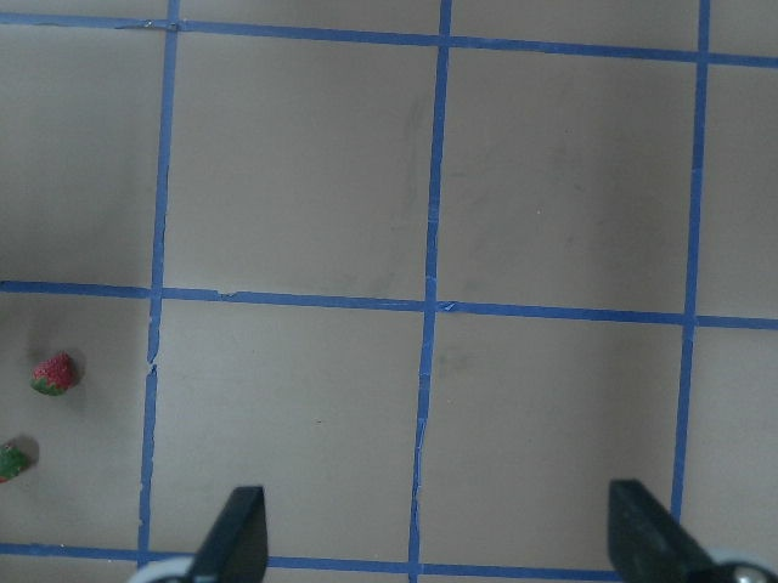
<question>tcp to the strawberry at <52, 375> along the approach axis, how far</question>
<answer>30.6 cm</answer>
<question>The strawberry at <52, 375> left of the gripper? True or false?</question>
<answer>True</answer>
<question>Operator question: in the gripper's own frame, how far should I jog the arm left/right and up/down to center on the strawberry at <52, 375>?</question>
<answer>29.9 cm left, then 4.4 cm down</answer>
